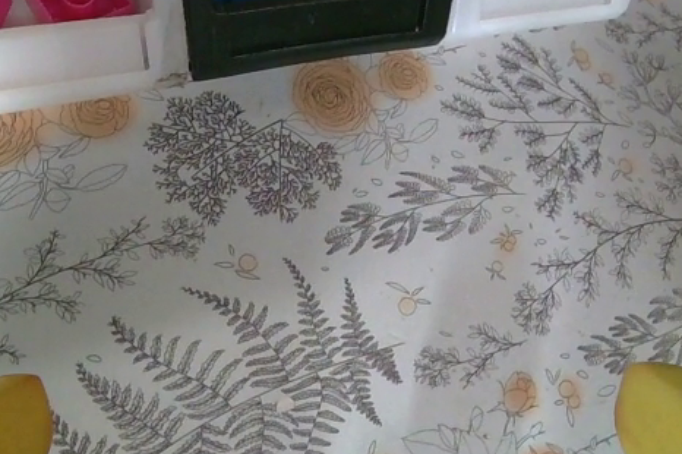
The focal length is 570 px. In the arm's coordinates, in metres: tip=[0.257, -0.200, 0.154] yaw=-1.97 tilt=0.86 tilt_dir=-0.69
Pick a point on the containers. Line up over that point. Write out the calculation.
Containers: at (316, 35)
Where the gripper would land: (214, 403)
Offset right in the image ≈ 0.029 m
Offset up in the image ≈ 0.143 m
Image right, in the arm's axes = (cos(yaw), sin(yaw)) = (cos(-1.97), sin(-1.97)) = (-0.389, -0.921)
Image up, in the arm's axes = (-sin(yaw), cos(yaw)) = (0.921, -0.389)
Move = offset right × image right + offset up × image up = 0.029 × (-0.389, -0.921) + 0.143 × (0.921, -0.389) = (0.120, -0.082) m
New position = tip + move = (0.257, -0.200) + (0.120, -0.082) = (0.377, -0.282) m
Length of the move = √(0.120² + (-0.082)²) = 0.145 m
Lined up before the move (within 0.02 m)? 0.145 ≥ 0.02, so no
